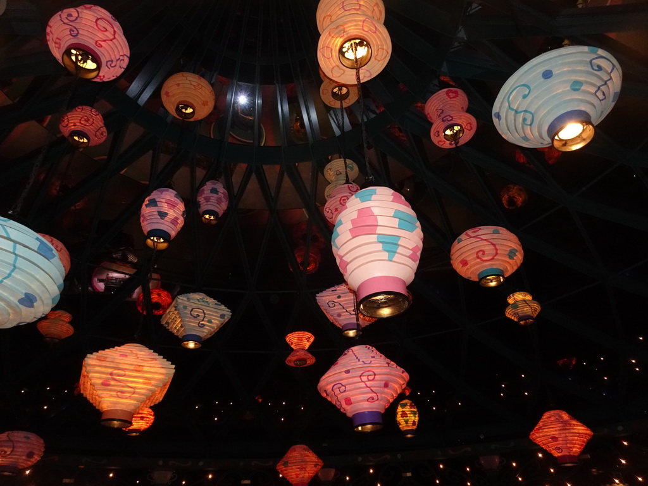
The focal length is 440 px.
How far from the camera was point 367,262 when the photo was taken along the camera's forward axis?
3219 millimetres

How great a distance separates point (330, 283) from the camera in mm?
13219

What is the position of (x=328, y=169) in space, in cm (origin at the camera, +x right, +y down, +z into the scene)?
(10, -148, 893)

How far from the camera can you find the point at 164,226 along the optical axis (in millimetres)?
7273

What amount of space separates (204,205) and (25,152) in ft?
14.4

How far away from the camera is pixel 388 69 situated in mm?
8477

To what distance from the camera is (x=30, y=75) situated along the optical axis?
6.95m

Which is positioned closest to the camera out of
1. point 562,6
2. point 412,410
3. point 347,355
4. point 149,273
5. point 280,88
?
point 347,355

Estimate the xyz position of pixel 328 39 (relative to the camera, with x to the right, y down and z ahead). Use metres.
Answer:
(0.04, -1.91, 4.16)

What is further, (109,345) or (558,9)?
(109,345)

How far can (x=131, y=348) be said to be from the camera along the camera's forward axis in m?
5.55

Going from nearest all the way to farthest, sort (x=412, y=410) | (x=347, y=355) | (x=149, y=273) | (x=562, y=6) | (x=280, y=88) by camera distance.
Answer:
(x=347, y=355) → (x=562, y=6) → (x=149, y=273) → (x=280, y=88) → (x=412, y=410)

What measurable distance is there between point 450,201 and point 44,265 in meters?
9.84

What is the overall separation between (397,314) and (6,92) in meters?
9.16

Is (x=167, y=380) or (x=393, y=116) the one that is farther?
(x=393, y=116)

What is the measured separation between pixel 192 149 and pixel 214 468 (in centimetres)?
1052

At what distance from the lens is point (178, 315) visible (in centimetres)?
782

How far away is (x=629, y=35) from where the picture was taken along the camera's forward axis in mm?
6258

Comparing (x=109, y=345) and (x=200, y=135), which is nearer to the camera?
(x=200, y=135)

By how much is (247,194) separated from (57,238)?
5120 millimetres

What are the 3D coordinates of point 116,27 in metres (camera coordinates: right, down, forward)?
(-2.40, -2.49, 5.14)

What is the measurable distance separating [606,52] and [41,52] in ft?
25.4

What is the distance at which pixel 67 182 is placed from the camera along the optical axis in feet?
34.6
